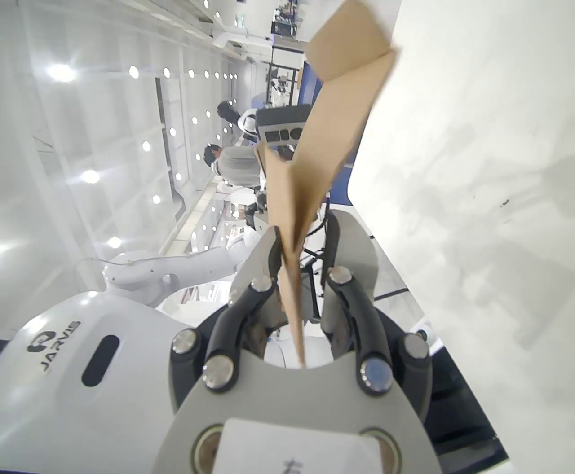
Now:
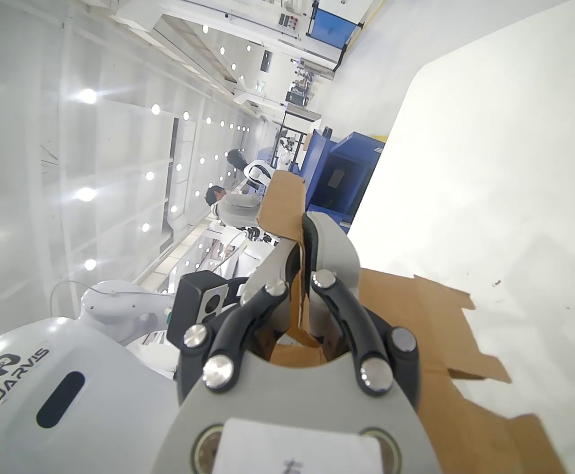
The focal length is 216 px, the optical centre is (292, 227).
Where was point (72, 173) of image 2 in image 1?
[71, 158]
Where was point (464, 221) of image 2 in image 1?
[471, 139]
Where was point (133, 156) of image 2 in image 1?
[125, 129]
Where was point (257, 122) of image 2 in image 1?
[244, 65]
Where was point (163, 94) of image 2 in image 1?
[137, 52]
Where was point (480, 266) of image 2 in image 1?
[487, 187]
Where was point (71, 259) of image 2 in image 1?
[95, 239]
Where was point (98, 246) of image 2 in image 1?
[117, 224]
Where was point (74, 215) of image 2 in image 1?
[86, 199]
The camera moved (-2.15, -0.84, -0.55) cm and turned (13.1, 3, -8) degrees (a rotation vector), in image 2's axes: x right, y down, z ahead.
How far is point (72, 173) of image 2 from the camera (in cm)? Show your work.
In image 1: (71, 158)
Lens distortion: too large to triangulate
Depth by eye ≈ 311.5 cm
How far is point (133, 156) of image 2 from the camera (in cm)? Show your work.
In image 1: (125, 129)
Lens distortion: too large to triangulate
Depth by eye ≈ 420.4 cm
